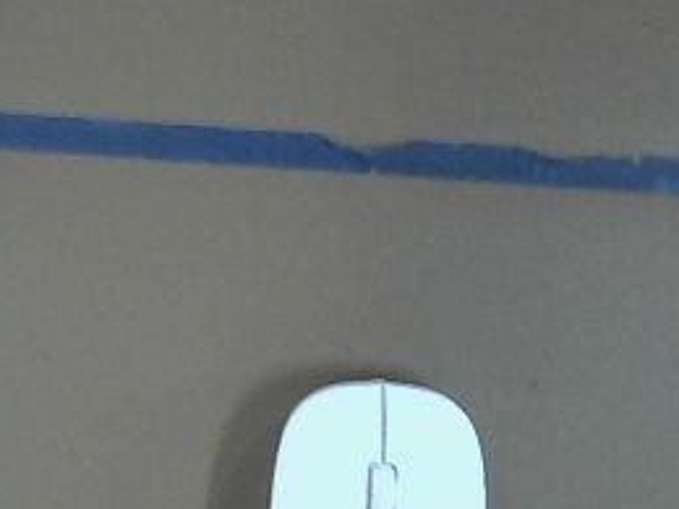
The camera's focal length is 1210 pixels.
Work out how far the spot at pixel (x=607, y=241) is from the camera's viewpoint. around 34.1 cm
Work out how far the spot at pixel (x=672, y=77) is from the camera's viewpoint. around 33.8 cm
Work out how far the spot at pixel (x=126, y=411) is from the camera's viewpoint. around 33.0 cm
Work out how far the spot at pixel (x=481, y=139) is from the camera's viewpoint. around 33.3 cm
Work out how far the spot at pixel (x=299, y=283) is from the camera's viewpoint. around 33.2 cm
